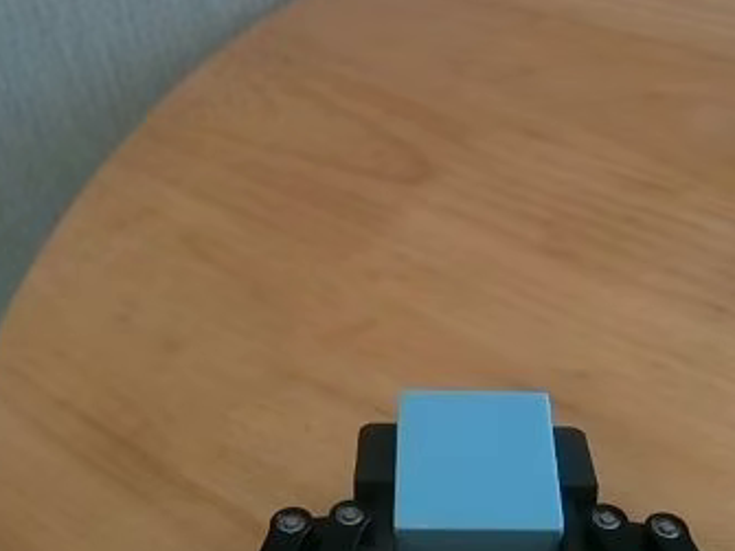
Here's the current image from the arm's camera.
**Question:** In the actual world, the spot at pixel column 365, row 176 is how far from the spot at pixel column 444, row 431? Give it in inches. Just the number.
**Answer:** 5.0

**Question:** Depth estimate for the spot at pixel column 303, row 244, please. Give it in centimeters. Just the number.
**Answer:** 25.2

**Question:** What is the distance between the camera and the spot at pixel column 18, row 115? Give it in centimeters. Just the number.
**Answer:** 36.1

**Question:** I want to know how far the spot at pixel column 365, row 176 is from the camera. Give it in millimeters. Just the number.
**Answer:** 271

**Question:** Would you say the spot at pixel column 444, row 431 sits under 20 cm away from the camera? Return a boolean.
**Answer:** true

